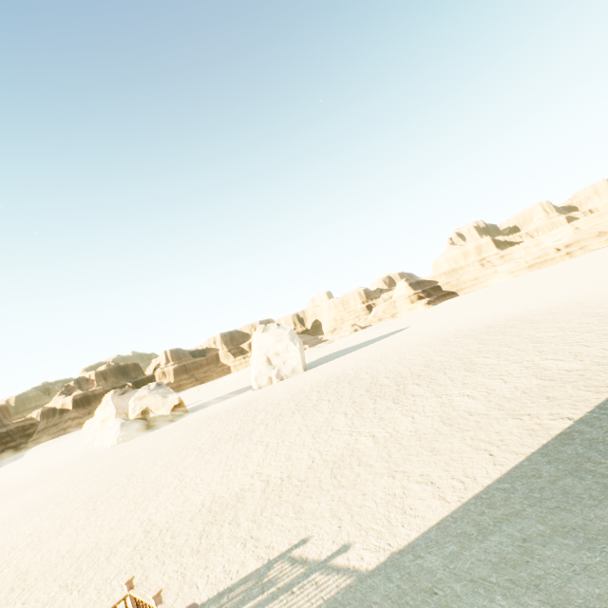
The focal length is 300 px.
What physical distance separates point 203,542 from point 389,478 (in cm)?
480

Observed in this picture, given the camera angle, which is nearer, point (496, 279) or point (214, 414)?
point (214, 414)

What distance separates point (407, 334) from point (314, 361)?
14.2m

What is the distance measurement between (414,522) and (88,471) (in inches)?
993

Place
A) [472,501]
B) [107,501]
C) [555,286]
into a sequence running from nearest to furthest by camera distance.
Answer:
[472,501] < [107,501] < [555,286]

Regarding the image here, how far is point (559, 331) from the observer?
14.7 meters

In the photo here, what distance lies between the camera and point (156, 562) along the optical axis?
729cm

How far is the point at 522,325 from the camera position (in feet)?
61.7

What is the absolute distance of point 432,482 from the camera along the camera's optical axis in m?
6.59

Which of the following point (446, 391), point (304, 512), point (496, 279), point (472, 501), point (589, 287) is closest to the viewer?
point (472, 501)

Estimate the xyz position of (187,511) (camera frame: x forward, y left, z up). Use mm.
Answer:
(9477, 3628, -6471)

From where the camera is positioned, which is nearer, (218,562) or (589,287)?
(218,562)

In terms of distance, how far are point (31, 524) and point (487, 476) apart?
19171 mm

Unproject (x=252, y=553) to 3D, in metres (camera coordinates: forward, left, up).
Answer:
(6.37, 1.09, -5.23)

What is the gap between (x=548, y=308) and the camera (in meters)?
21.3

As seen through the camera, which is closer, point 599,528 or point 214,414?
point 599,528

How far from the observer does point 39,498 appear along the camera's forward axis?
18938 millimetres

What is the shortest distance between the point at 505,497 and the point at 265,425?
13275 mm

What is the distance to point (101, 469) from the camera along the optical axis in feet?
68.7

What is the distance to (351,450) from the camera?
9641 mm

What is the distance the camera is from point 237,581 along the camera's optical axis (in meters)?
5.70

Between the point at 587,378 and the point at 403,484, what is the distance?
6.54 meters

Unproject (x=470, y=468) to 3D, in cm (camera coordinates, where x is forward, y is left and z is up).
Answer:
(658, -361, -357)
